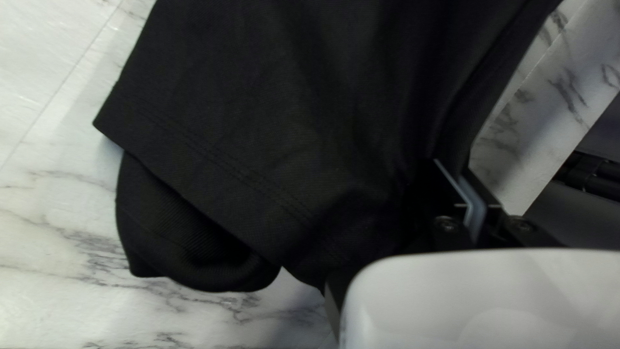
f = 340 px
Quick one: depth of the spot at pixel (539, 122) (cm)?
Approximately 38.0 centimetres
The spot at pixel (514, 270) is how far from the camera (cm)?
Approximately 7.6 centimetres
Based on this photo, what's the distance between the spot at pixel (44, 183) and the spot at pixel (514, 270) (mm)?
Approximately 235 millimetres
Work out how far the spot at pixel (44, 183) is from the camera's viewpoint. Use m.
Approximately 0.200 metres
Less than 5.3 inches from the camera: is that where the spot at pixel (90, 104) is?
No
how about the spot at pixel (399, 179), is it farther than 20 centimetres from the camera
No
